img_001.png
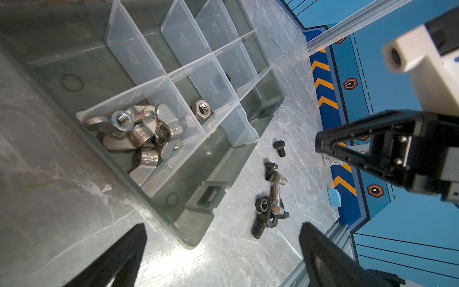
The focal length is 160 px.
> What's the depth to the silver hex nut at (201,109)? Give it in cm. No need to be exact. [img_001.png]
23
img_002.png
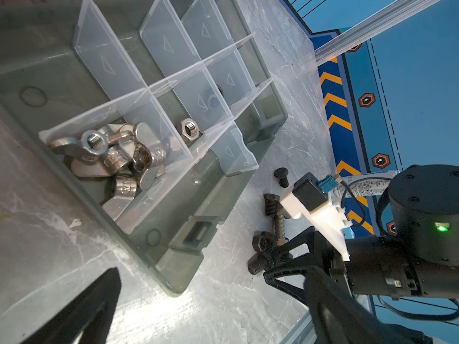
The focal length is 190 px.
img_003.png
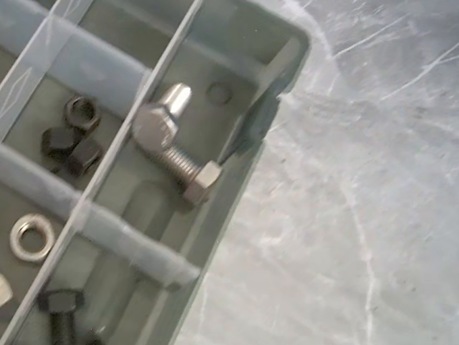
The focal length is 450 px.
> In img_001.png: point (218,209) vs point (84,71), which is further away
point (218,209)
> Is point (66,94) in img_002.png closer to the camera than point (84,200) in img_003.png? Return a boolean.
True
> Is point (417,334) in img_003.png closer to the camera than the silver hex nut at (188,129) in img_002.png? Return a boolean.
False
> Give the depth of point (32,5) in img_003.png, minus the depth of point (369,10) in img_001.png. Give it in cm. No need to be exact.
-35
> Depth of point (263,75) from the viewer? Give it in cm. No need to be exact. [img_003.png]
32
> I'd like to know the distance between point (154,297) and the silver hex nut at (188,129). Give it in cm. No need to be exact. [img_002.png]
16
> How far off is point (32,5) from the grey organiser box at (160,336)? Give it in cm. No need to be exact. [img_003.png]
17
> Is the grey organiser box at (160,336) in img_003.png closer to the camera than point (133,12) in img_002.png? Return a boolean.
False
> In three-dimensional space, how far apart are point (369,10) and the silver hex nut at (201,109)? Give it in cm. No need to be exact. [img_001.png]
77
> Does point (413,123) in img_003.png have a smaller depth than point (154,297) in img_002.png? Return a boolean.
False
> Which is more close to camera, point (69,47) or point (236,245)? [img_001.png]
point (69,47)
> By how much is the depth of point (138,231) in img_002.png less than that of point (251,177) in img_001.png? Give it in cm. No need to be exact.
12
